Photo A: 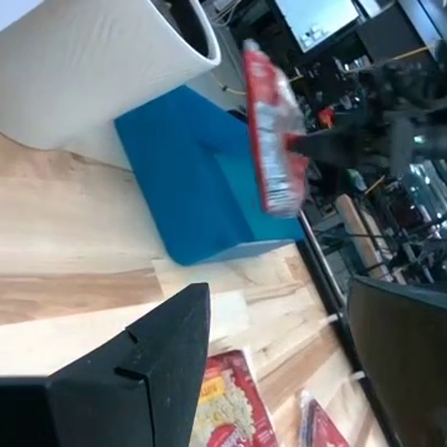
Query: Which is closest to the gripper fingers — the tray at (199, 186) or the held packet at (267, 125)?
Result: the tray
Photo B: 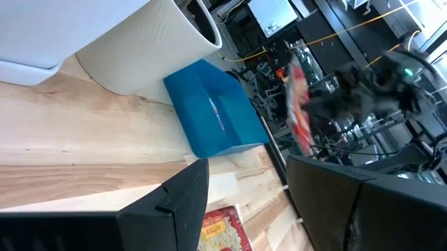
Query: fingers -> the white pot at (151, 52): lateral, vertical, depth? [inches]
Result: left: 3 inches; up: 2 inches; forward: 6 inches
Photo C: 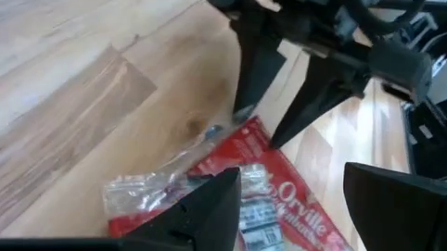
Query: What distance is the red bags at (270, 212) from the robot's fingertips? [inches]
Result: 4 inches
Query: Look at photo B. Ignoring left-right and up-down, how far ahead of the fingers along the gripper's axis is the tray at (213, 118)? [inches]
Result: 9 inches
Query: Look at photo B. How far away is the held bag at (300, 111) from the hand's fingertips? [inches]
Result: 16 inches
